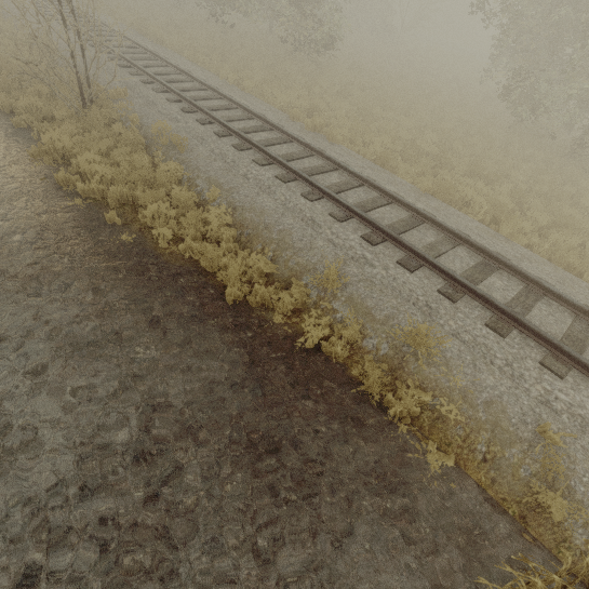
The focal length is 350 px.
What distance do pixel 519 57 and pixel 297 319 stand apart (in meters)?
19.5

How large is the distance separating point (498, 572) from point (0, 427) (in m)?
6.50

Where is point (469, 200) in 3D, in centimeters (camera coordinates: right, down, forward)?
(573, -307, 1157)

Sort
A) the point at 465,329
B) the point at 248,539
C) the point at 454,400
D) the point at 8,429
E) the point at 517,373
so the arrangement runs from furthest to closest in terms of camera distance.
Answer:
the point at 465,329 → the point at 517,373 → the point at 454,400 → the point at 8,429 → the point at 248,539

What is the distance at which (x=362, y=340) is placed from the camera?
604cm

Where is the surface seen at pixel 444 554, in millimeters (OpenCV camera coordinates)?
(1835, 3191, 4173)

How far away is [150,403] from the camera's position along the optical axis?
16.1 feet

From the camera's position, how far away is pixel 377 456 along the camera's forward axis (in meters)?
4.90

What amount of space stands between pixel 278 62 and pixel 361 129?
957 cm

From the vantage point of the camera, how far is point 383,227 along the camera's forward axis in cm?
760

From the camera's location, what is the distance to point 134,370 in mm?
5240

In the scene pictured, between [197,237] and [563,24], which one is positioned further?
[563,24]

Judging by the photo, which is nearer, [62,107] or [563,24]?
[62,107]

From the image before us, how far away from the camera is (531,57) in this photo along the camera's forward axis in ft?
55.4

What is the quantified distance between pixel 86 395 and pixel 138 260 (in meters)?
2.99

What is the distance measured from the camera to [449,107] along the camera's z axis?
60.6 feet

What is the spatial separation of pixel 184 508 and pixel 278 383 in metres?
2.12

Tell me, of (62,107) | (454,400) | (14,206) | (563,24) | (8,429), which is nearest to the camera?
(8,429)

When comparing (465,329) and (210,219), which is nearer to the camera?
(465,329)

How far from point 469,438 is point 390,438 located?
3.68 ft

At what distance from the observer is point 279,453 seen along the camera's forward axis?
470 cm

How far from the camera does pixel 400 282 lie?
22.2 feet

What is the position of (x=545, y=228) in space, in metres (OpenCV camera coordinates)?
(7.34, -1.92, 10.36)
